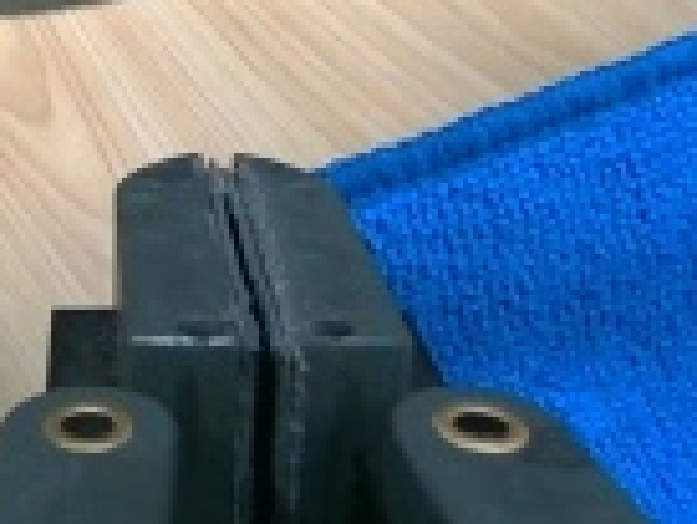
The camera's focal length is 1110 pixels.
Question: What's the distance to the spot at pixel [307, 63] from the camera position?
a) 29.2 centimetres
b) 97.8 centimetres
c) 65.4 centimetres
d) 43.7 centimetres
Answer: a) 29.2 centimetres

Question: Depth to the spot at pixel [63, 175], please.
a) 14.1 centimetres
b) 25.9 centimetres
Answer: b) 25.9 centimetres

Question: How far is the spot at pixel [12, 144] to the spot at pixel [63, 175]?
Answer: 1.7 centimetres

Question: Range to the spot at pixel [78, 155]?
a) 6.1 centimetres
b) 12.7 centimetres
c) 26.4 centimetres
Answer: c) 26.4 centimetres

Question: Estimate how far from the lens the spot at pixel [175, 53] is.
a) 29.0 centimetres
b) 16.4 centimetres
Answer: a) 29.0 centimetres

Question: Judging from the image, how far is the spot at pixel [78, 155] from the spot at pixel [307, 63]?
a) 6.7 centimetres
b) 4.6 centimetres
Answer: a) 6.7 centimetres

